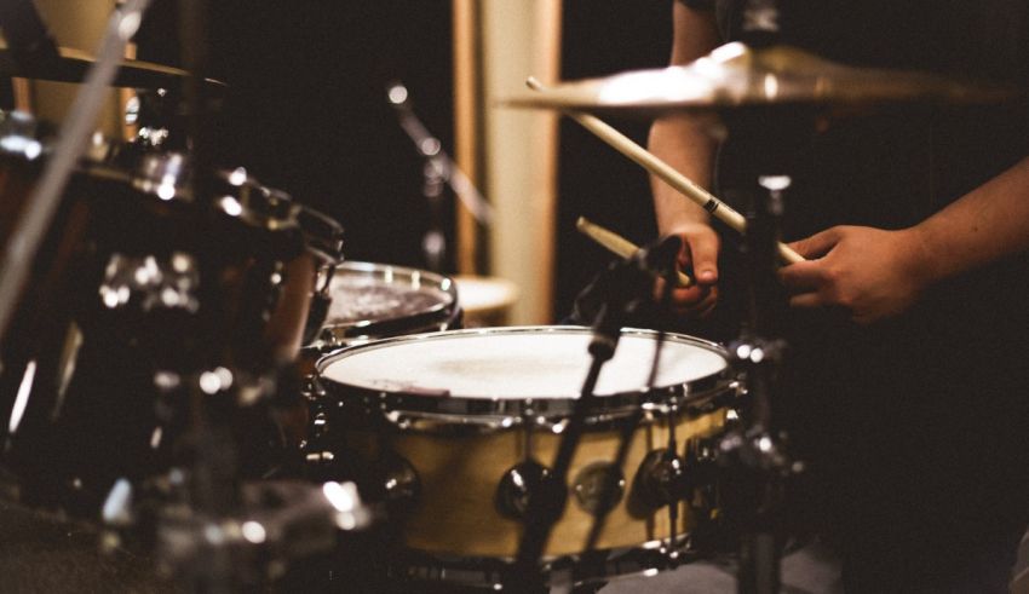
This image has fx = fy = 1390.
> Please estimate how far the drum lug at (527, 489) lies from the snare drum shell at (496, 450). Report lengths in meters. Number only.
0.04
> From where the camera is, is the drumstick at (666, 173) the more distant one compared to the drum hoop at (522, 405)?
Yes.
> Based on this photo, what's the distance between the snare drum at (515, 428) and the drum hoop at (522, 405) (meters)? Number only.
0.02
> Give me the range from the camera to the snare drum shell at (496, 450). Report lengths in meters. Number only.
1.17
